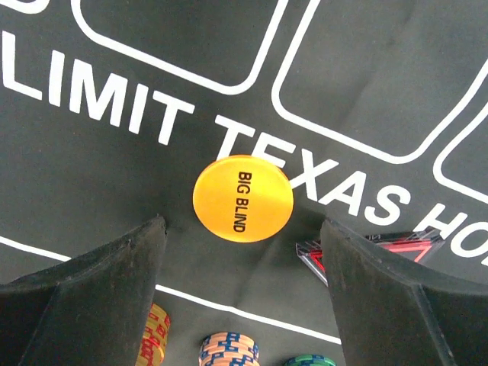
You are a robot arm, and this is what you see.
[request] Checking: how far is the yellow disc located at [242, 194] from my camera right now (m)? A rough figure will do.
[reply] The yellow disc located at [242, 194] sits 0.14 m from the camera.
